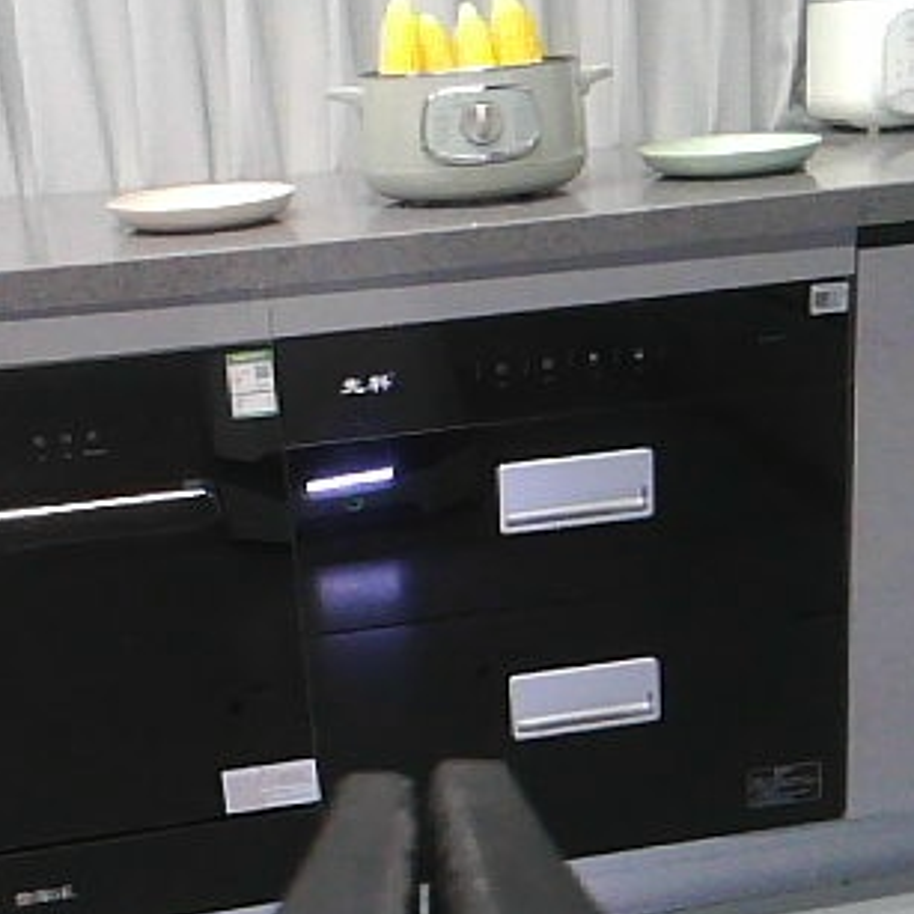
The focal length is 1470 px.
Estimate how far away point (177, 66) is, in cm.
190.1
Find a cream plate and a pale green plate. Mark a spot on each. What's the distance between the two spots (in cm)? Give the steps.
Cream plate: at (200, 203), depth ~ 158.9 cm
Pale green plate: at (727, 153), depth ~ 154.5 cm
Difference in the image plane ~ 55.8 cm
Depth difference = 158.9 - 154.5 = 4.4 cm
Total distance = sqrt(difference in the image plane**2 + depth difference**2) = sqrt(55.8**2 + 4.4**2) = 56.0 cm
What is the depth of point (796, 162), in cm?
157.1
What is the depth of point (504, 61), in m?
1.596
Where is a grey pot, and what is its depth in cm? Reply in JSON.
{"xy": [468, 135], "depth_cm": 145.8}
